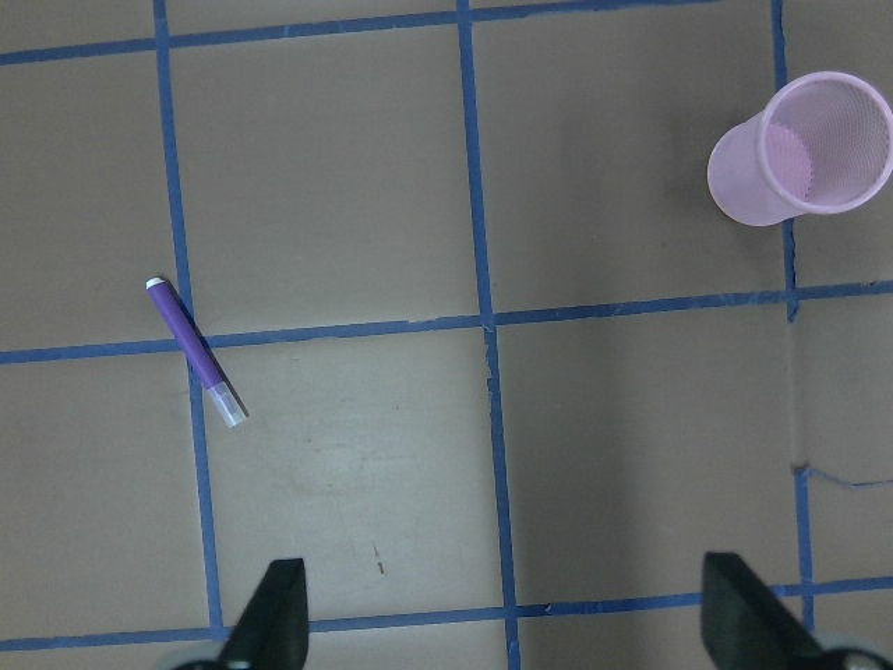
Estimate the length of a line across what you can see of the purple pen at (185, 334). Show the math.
True span ≈ 13.4 cm
Endpoints: (153, 279), (238, 423)
Span in the image = √((238 − 153)² + (423 − 279)²) = 167 px
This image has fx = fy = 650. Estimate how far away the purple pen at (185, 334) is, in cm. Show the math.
Distance from the camera = focal length × true span / span in the image = 650 × 13.4 / 167 = 52.2 cm
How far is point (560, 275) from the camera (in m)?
0.520
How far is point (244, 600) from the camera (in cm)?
53.8
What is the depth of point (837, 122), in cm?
45.0
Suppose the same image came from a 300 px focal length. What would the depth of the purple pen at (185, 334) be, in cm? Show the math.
Distance from the camera = focal length × true span / span in the image = 300 × 13.4 / 167 = 24.1 cm
